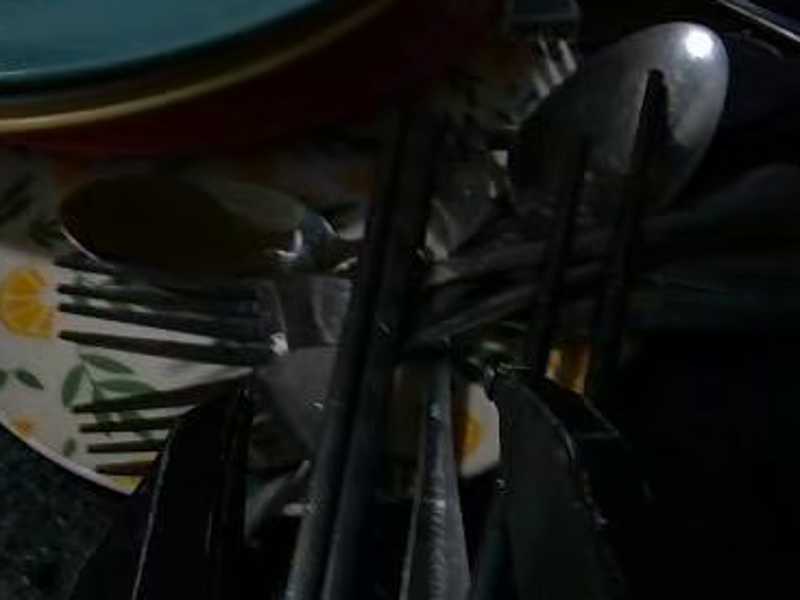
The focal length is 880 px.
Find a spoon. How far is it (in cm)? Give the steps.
Pixel: (138, 221)
Edge pixels: (61, 219), (339, 236)
Size in pixels = √((339 − 61)² + (236 − 219)²) = 279 px
Actual size ≈ 6.8 cm
Depth = focal length × actual size ÷ size in pixels = 880 × 6.8 ÷ 279 = 21.4 cm
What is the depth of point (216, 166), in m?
0.227
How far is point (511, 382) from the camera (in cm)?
10.8
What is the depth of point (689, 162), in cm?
20.1
